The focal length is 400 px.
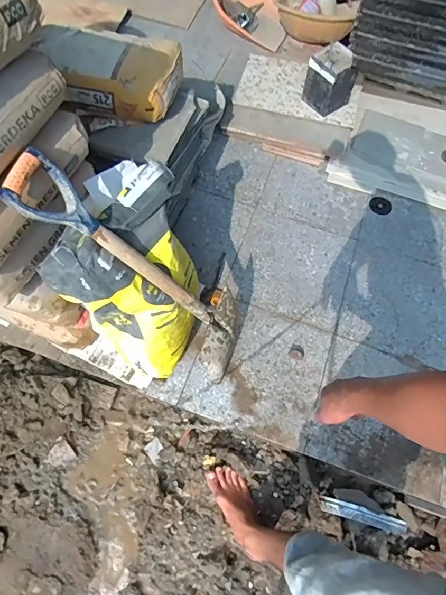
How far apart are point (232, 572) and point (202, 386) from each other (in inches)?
19.14

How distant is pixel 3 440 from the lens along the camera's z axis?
1.120 metres

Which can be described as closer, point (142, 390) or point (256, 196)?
point (142, 390)

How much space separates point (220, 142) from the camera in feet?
5.231

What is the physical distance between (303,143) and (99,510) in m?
1.411

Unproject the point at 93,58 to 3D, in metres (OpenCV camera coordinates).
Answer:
(-0.348, -0.643, 1.087)

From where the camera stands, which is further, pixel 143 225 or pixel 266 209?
pixel 266 209

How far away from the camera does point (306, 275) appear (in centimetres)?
140.7

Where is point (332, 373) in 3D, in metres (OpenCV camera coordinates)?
(0.343, 0.238, 1.267)

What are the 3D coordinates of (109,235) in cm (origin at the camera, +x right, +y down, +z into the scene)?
(-22.7, -12.3, 80.5)

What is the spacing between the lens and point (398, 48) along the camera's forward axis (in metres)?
1.420

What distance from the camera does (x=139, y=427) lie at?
118.9 cm

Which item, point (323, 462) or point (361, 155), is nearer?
point (323, 462)

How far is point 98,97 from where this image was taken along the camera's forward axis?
3.513 feet

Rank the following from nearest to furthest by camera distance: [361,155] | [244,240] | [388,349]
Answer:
1. [388,349]
2. [244,240]
3. [361,155]

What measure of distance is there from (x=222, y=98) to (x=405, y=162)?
0.748 m

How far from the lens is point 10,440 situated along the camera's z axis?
44.32 inches

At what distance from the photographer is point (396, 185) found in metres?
1.551

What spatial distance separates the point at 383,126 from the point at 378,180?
0.929ft

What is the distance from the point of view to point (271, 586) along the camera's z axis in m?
1.058

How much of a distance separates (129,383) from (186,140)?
77.0 cm

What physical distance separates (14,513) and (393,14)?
1.963m

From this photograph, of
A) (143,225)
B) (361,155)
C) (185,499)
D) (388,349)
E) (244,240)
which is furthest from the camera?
(361,155)
